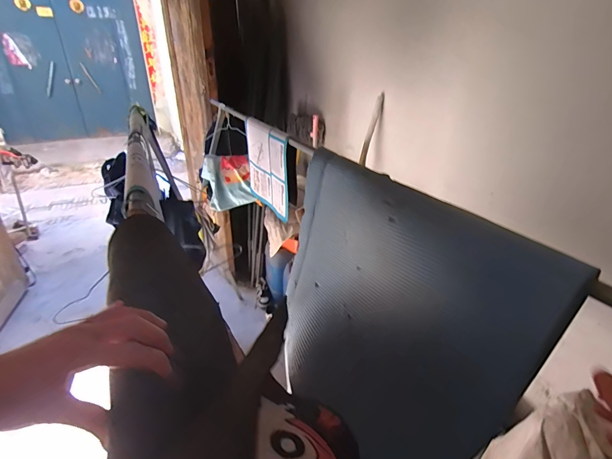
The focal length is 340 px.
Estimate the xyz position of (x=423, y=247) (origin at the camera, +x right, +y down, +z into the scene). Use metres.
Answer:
(0.217, 0.034, 0.627)

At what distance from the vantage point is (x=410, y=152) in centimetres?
144.4

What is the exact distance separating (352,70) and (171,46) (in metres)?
1.12

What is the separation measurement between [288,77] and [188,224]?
1568 millimetres

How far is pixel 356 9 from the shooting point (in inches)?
65.42

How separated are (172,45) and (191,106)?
37.3cm

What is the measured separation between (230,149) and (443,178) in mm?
999

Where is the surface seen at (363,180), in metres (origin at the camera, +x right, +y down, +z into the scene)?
(0.126, -0.107, 0.741)

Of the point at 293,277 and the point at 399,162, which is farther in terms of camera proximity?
the point at 399,162

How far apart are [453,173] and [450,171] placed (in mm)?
15

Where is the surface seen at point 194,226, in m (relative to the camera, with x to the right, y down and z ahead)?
(-0.374, -0.010, 1.134)

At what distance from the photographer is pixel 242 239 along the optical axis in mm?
2316

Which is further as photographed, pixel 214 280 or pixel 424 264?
pixel 214 280

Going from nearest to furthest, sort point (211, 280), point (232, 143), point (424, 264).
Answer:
point (424, 264), point (232, 143), point (211, 280)

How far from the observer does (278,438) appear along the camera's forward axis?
0.34 metres

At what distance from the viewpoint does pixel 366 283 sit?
0.71 metres

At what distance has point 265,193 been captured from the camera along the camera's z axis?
1341 mm

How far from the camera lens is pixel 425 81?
1.38 m

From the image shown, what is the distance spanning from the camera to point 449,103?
1.31 metres

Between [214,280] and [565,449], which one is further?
[214,280]

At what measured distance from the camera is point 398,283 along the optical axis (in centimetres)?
65.0

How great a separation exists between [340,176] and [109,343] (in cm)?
63.1

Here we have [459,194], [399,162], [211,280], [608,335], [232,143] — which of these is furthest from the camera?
[211,280]
